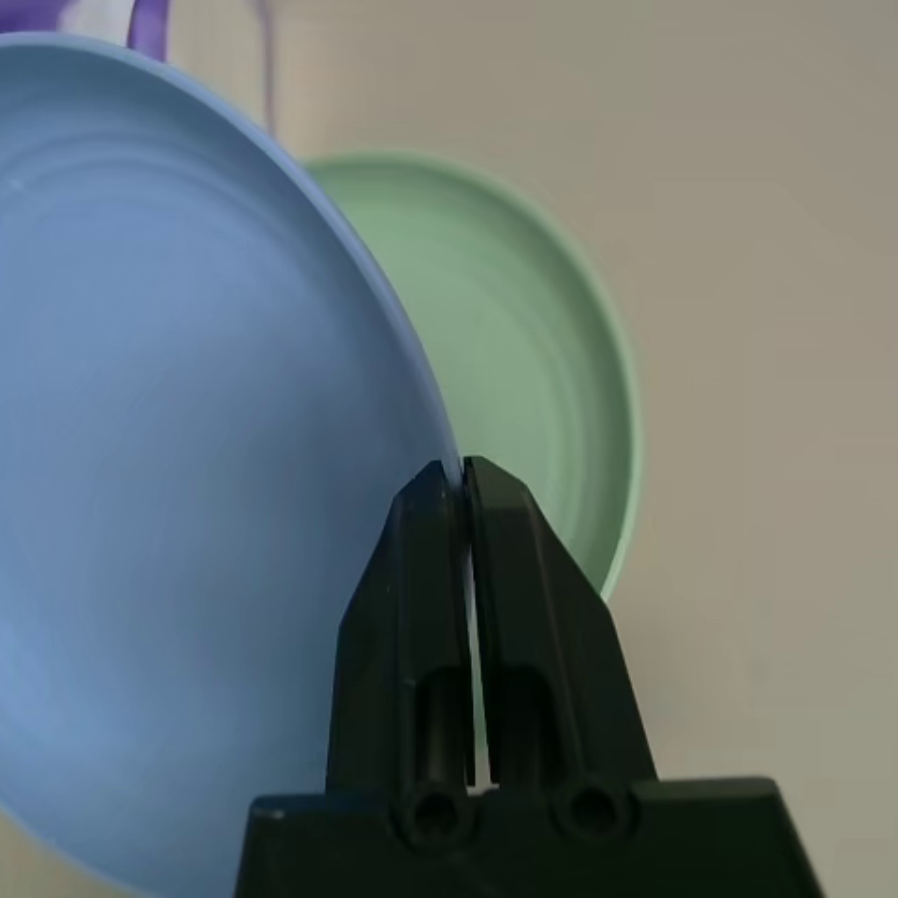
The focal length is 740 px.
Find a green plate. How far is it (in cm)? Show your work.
Location: (537, 358)
Edge pixels: (413, 155), (626, 548)
Span in the image = √((626 - 413)² + (548 - 155)²) = 447 px
Physical span ≈ 13.0 cm
Distance from the camera = focal length · physical span / span in the image = 740 · 13.0 / 447 = 21.5 cm
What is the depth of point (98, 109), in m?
0.14
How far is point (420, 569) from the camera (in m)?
0.10
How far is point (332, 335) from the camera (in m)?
0.15
